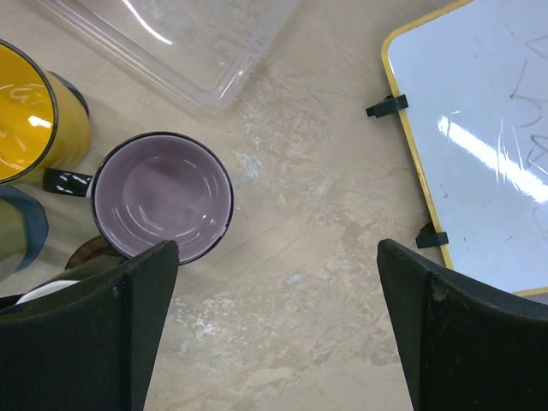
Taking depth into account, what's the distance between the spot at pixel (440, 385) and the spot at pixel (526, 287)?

Around 13.3 inches.

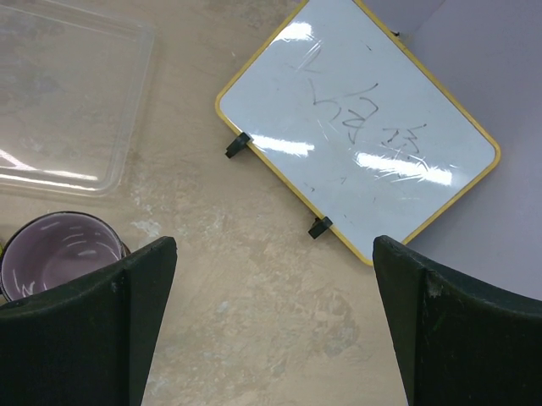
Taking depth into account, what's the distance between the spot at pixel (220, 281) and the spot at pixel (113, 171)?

Around 7.1 inches.

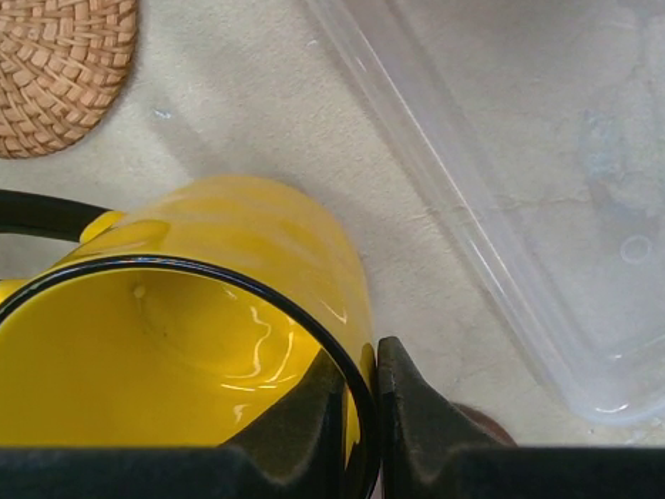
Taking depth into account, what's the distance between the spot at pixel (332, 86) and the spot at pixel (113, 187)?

Around 3.6 inches.

